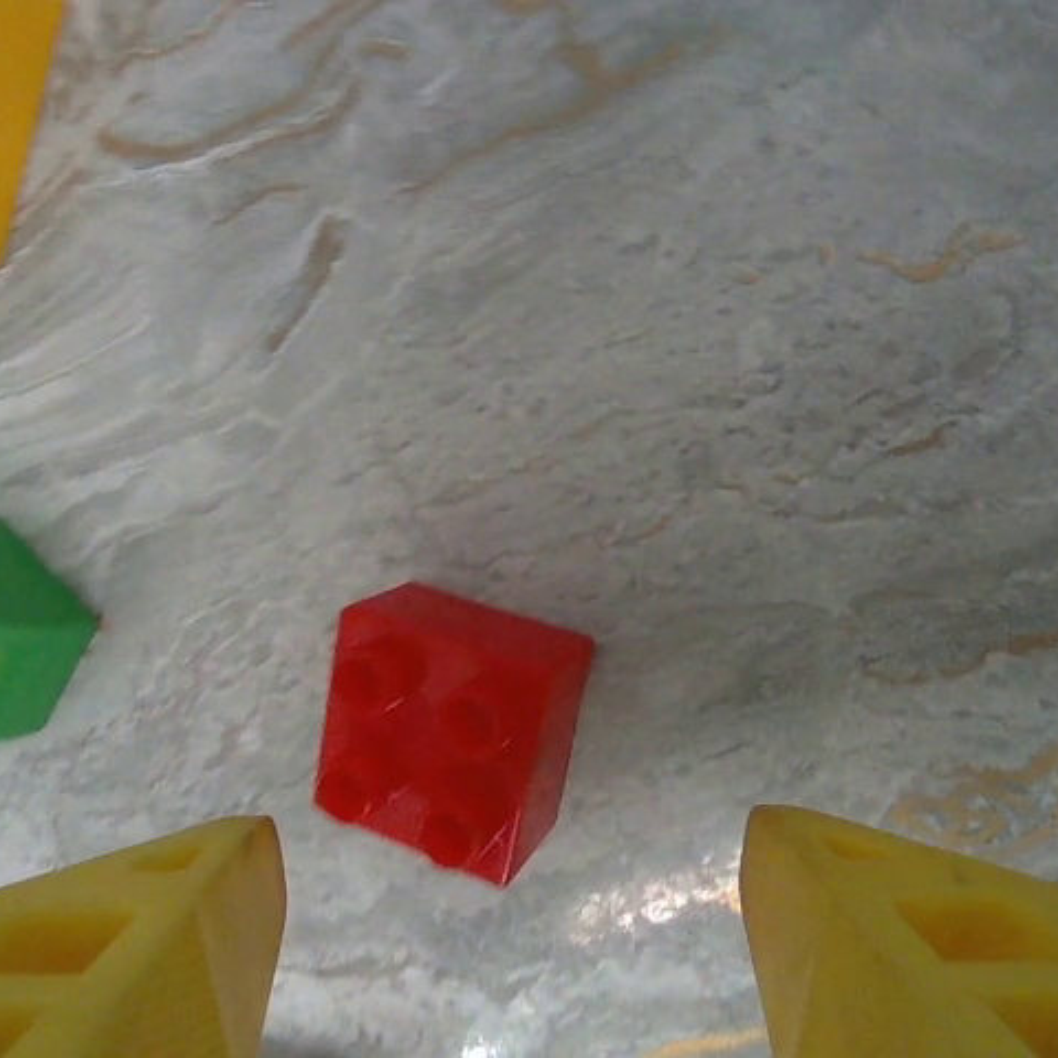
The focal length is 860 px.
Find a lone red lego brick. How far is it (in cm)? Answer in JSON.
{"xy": [452, 728], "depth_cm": 10.9}
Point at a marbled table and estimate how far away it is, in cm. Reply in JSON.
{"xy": [790, 331], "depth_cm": 10.8}
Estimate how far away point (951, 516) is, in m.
0.103
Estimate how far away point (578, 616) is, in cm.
12.4
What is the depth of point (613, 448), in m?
0.119
